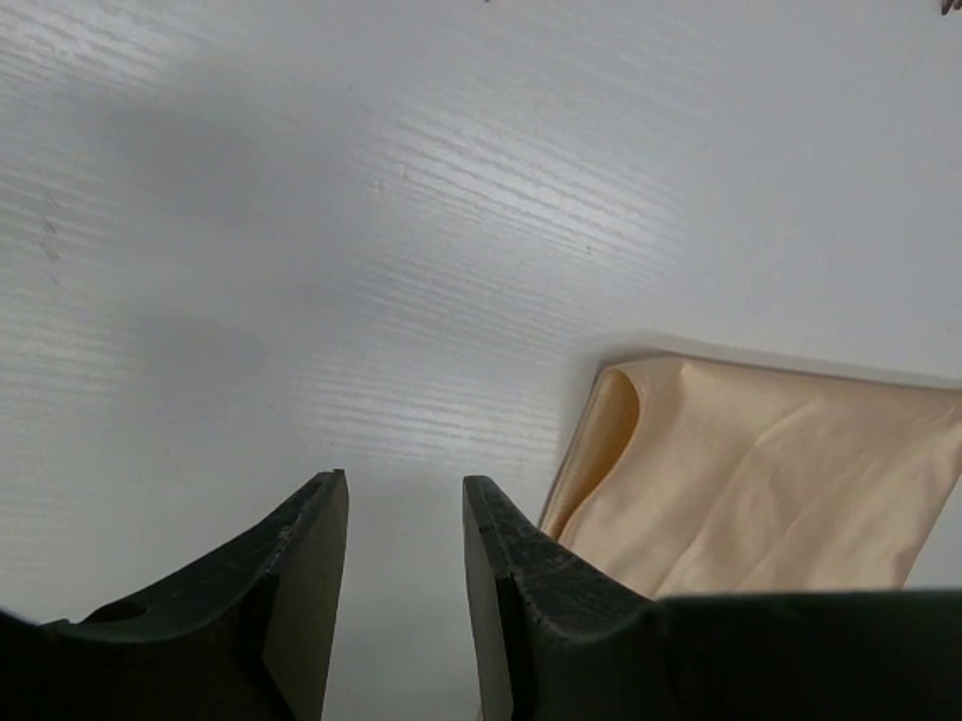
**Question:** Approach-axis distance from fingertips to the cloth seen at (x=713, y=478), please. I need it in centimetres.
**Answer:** roughly 9.1 centimetres

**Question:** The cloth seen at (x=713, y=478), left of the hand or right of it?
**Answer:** right

